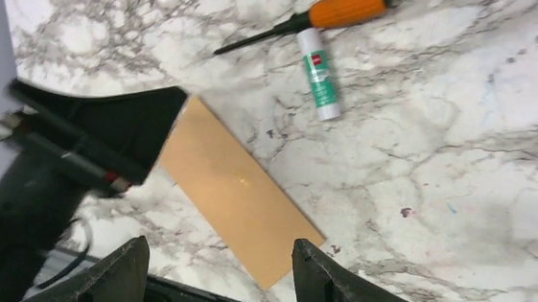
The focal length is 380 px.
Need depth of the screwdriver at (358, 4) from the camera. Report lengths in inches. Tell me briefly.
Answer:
About 11.6 inches from the camera.
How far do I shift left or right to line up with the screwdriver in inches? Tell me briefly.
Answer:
Approximately 4.1 inches right.
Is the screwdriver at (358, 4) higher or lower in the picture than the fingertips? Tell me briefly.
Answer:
In the picture, the screwdriver at (358, 4) appears higher than the fingertips.
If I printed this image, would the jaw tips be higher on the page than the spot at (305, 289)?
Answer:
Yes.
